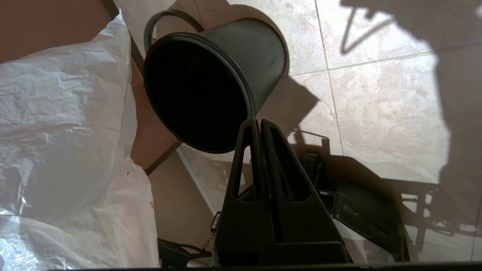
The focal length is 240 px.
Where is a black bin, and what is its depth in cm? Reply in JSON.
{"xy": [215, 69], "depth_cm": 67.9}
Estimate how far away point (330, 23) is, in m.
0.54
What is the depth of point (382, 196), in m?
0.71
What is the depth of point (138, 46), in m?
0.84
